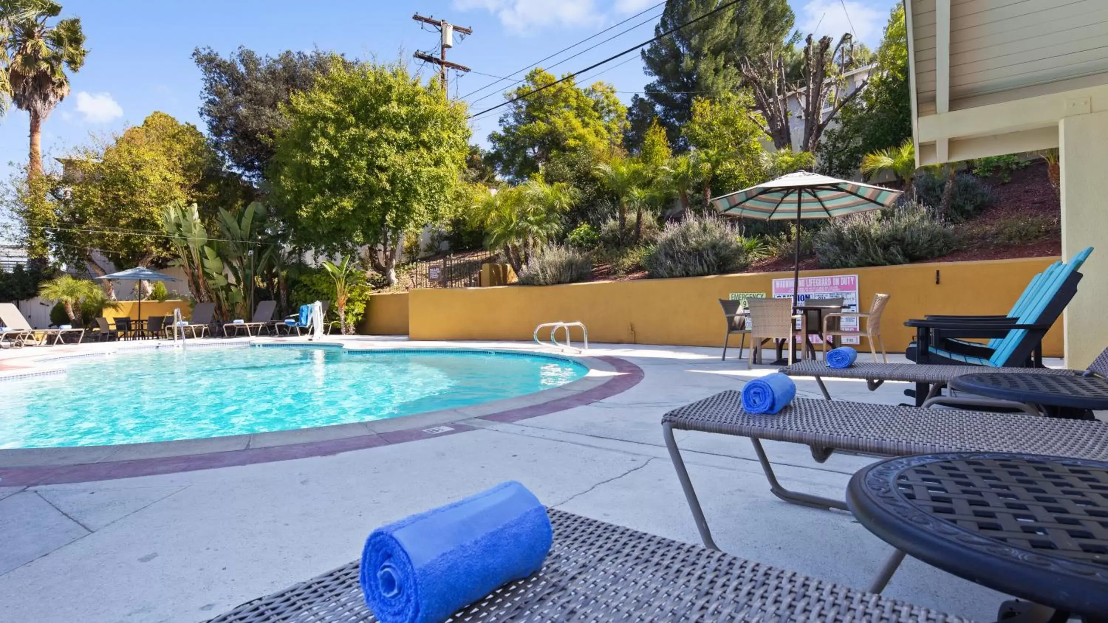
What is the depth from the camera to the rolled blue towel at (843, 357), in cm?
290.2
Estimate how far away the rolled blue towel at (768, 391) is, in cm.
186.5
